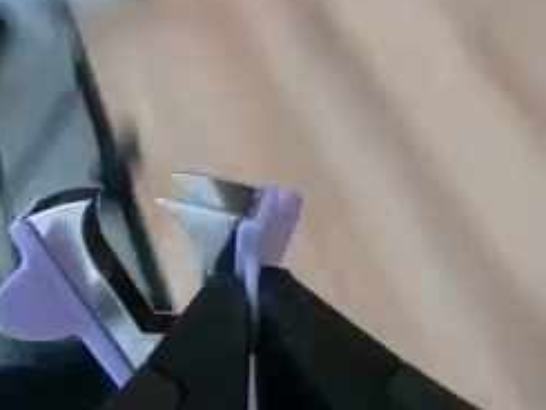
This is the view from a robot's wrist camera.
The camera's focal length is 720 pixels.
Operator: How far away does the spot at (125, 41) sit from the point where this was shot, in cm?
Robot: 48.8 centimetres.
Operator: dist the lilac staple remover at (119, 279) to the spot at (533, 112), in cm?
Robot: 19.9 centimetres.
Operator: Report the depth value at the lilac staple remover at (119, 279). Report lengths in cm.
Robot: 13.0 centimetres.
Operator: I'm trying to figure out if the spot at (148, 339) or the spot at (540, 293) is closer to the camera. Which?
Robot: The spot at (148, 339).
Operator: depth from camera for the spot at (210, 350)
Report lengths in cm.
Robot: 7.7 centimetres.
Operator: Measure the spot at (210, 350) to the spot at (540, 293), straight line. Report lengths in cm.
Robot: 22.1 centimetres.
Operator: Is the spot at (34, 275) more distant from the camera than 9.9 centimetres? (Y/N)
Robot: Y.
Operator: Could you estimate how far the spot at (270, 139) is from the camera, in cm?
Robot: 37.8 centimetres.
